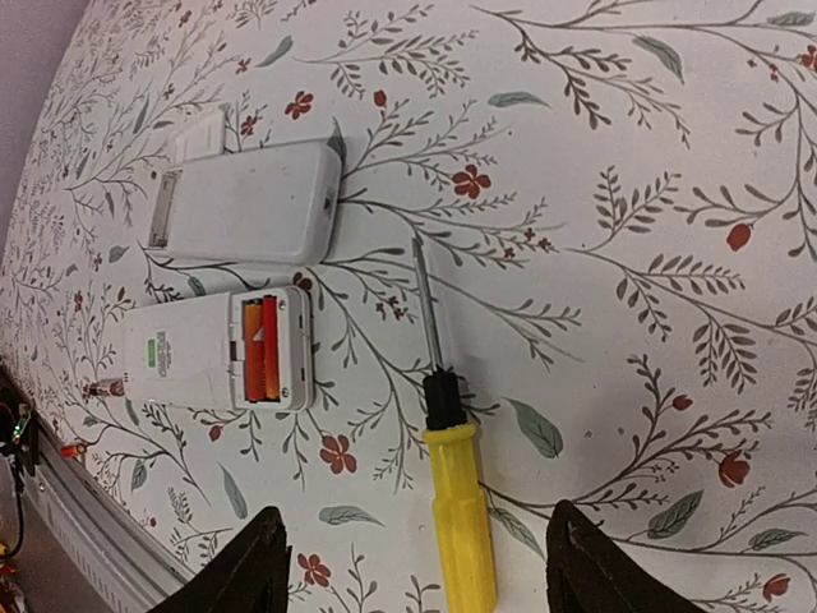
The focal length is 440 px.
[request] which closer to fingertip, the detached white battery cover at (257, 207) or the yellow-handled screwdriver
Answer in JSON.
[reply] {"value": "yellow-handled screwdriver"}
